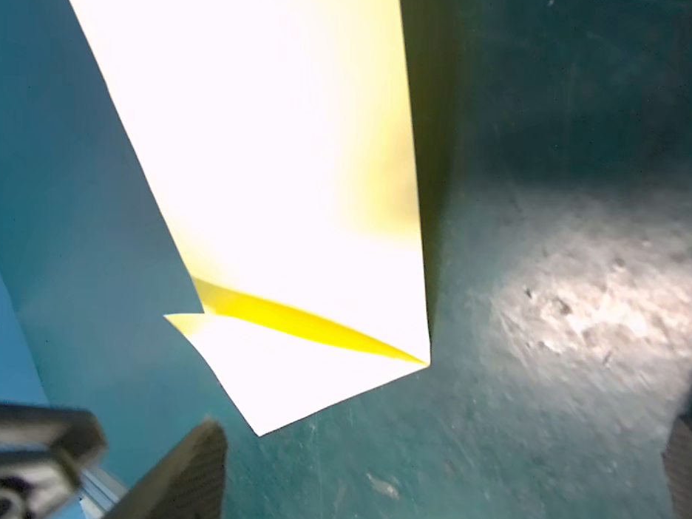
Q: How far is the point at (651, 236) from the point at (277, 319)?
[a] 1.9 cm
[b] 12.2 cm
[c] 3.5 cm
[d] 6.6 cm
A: b
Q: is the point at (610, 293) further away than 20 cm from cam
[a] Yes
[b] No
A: b
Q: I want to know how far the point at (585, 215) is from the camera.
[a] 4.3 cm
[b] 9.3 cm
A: b
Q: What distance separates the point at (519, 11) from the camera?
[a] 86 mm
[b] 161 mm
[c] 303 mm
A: a
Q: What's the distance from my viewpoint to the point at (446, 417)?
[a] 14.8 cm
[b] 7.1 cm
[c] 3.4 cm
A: a
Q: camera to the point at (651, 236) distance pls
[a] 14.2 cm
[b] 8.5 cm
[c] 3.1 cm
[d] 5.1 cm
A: b
